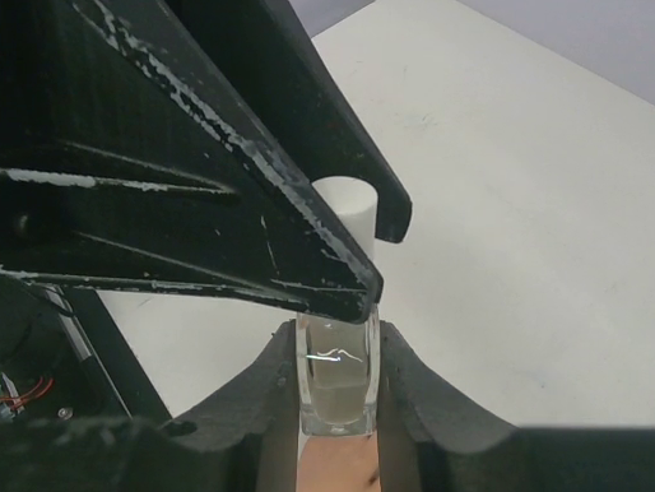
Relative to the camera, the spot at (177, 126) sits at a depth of 3.6 in.
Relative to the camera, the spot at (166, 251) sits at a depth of 4.2 in.
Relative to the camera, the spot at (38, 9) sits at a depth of 3.4 in.
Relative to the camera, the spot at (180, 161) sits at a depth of 3.7 in.
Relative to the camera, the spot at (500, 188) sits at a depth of 23.9 in.
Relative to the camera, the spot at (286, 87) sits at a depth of 4.9 in.
